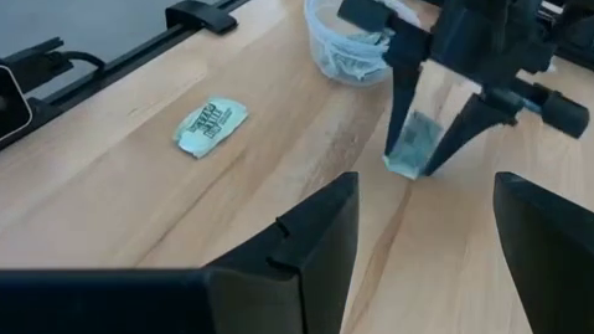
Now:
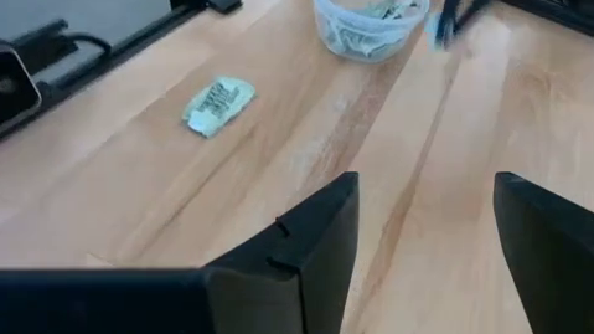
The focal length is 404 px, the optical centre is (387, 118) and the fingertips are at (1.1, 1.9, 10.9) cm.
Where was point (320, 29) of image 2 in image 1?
[314, 52]
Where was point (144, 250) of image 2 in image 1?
[136, 264]
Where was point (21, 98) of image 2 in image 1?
[12, 115]
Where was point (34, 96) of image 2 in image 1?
[25, 113]
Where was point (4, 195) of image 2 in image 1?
out of view
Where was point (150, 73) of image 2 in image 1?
[143, 93]
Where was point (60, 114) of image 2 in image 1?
[49, 132]
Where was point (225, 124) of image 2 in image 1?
[216, 145]
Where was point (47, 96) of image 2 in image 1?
[38, 113]
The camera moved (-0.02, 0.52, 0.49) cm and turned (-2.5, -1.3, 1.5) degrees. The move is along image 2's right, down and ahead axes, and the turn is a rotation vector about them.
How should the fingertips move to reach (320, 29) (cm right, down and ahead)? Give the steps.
In image 1: (314, 52)
Lens distortion: small
Corrected for the turn = (314, 52) rotated by (2.5, 1.3, -1.5) degrees = (321, 36)
Shift in y = 36 − 29 = 7 px, too small to triangulate
Estimated depth ≈ 34.7 cm
Right of the camera = (x − centre x) × depth ÷ focal length = (320 − 387) × 34.7 ÷ 404 = -5.8 cm
Down from the camera = (y − centre y) × depth ÷ focal length = (29 − 118) × 34.7 ÷ 404 = -7.6 cm
From the fingertips = (right, down, depth) − fingertips = (-5.8, -7.6, 34.7) − (1.1, 1.9, 10.9) = (-6.9, -9.5, 23.8) cm
If I closed now, would that point be between the fingertips? no
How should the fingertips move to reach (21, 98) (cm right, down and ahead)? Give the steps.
In image 1: (12, 115)
Lens distortion: small
Corrected for the turn = (12, 115) rotated by (2.5, 1.3, -1.5) degrees = (28, 107)
Shift in y = 107 − 98 = 9 px, too small to triangulate
Estimated depth ≈ 22.6 cm
Right of the camera ≈ -20.8 cm
Down from the camera ≈ -1.1 cm
From the fingertips = (right, down, depth) − fingertips = (-20.8, -1.1, 22.6) − (1.1, 1.9, 10.9) = (-21.9, -3.0, 11.7) cm
If I closed now, would that point be between the fingertips? no
